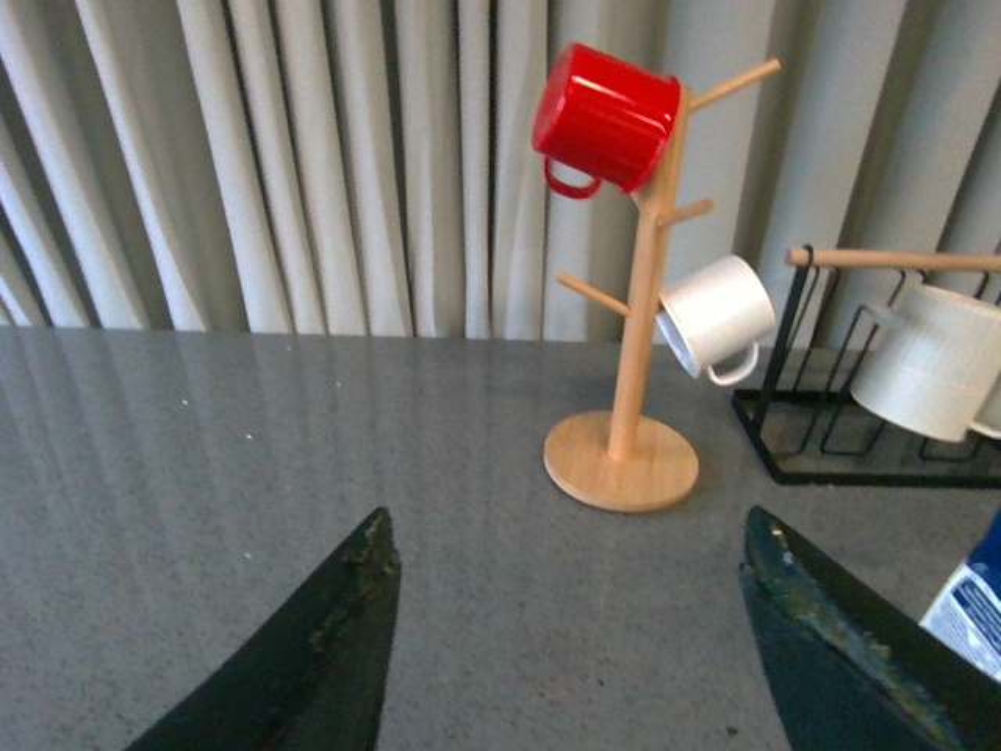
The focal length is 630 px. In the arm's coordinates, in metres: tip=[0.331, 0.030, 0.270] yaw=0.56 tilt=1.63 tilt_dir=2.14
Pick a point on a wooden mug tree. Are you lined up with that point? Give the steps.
Wooden mug tree: pixel (626, 313)
Spot straight below the gripper: below the picture
Error right in the picture ≈ 0.085 m
Error up in the picture ≈ 0.344 m
Picture right, in the arm's axes = (cos(yaw), sin(yaw)) = (cos(0.56), sin(0.56)) = (0.847, 0.531)
Picture up, in the arm's axes = (-sin(yaw), cos(yaw)) = (-0.531, 0.847)
Move = error right * picture right + error up * picture up = 0.085 * (0.847, 0.531) + 0.344 * (-0.531, 0.847) = (-0.111, 0.337) m
Target = tip + move = (0.331, 0.030) + (-0.111, 0.337) = (0.220, 0.367) m
Length of the move = sqrt((-0.111)^2 + 0.337^2) = 0.355 m
Lined up (within 0.02 m)? 0.355 >= 0.02, so no
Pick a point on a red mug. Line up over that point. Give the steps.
Red mug: pixel (609, 118)
Spot straight below the gripper: below the picture
Error right in the picture ≈ 0.052 m
Error up in the picture ≈ 0.310 m
Picture right, in the arm's axes = (cos(yaw), sin(yaw)) = (cos(0.56), sin(0.56)) = (0.847, 0.531)
Picture up, in the arm's axes = (-sin(yaw), cos(yaw)) = (-0.531, 0.847)
Move = error right * picture right + error up * picture up = 0.052 * (0.847, 0.531) + 0.310 * (-0.531, 0.847) = (-0.121, 0.290) m
Target = tip + move = (0.331, 0.030) + (-0.121, 0.290) = (0.210, 0.320) m
Length of the move = sqrt((-0.121)^2 + 0.290^2) = 0.314 m
Lined up already (within 0.02 m)? 0.314 >= 0.02, so no
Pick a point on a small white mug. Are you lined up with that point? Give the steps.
Small white mug: pixel (718, 318)
Spot straight below the gripper: below the picture
Error right in the picture ≈ 0.147 m
Error up in the picture ≈ 0.333 m
Picture right, in the arm's axes = (cos(yaw), sin(yaw)) = (cos(0.56), sin(0.56)) = (0.847, 0.531)
Picture up, in the arm's axes = (-sin(yaw), cos(yaw)) = (-0.531, 0.847)
Move = error right * picture right + error up * picture up = 0.147 * (0.847, 0.531) + 0.333 * (-0.531, 0.847) = (-0.052, 0.360) m
Target = tip + move = (0.331, 0.030) + (-0.052, 0.360) = (0.279, 0.390) m
Length of the move = sqrt((-0.052)^2 + 0.360^2) = 0.364 m
Lined up (within 0.02 m)? 0.364 >= 0.02, so no
